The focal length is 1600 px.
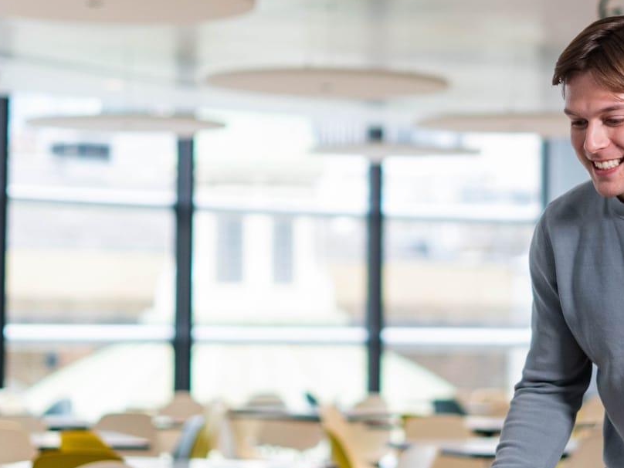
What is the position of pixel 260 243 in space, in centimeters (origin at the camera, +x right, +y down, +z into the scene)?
(-50, 9, 1592)

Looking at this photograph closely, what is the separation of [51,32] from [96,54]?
3.05 feet

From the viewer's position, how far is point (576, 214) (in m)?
3.05

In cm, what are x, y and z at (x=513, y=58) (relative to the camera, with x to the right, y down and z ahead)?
(150, -131, 1182)

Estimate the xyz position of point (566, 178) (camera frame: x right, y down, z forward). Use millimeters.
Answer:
(2845, -626, 17717)

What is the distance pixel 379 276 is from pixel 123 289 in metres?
2.90

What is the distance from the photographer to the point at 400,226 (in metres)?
16.8

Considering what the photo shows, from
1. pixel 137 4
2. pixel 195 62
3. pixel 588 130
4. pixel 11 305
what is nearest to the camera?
pixel 588 130

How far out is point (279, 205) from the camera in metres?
16.1

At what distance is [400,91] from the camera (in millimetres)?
9858

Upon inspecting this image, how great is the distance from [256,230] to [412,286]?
80.3 inches

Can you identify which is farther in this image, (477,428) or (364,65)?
(364,65)

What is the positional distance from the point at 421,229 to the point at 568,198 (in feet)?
45.7

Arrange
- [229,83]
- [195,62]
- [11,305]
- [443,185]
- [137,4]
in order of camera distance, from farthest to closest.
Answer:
[443,185] > [11,305] > [195,62] > [229,83] > [137,4]

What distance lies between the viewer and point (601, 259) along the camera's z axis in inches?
117

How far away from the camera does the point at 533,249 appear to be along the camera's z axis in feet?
10.4

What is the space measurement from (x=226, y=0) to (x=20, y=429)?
7.85 feet

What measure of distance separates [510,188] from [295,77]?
27.1ft

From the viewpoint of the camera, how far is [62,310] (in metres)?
14.8

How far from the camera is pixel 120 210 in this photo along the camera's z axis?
15109 mm

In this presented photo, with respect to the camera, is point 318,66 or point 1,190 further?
point 1,190

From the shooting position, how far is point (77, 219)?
48.7 ft

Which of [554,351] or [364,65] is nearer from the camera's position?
[554,351]
